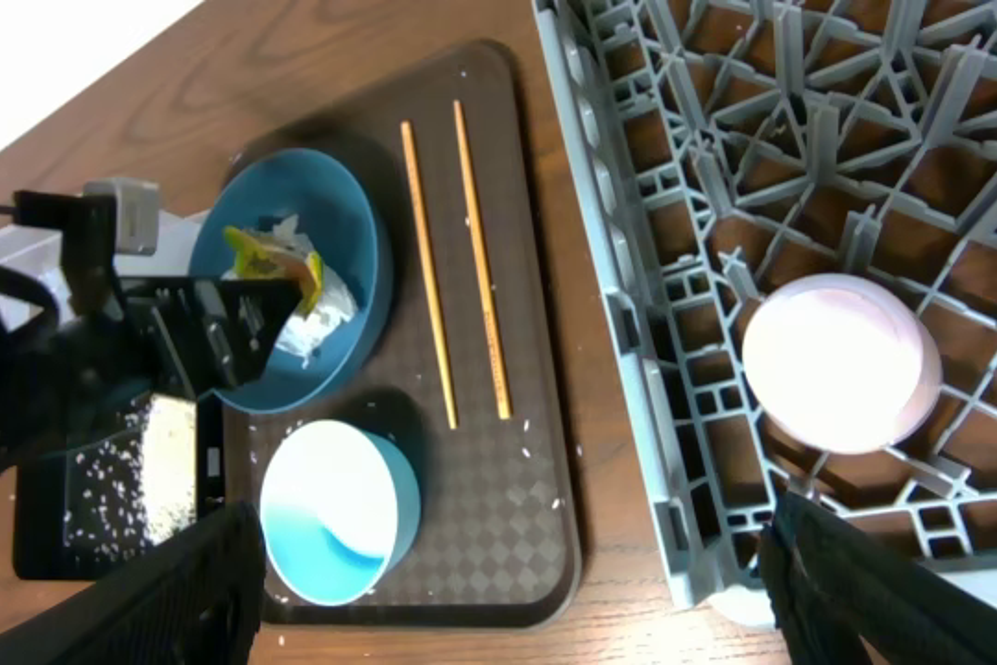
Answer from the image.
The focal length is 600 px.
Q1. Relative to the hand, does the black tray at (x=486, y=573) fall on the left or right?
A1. Left

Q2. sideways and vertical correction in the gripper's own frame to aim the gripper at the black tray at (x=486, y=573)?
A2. 0.5 inches left; 9.3 inches down

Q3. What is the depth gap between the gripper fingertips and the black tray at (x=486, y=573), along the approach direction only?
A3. ~8.6 inches

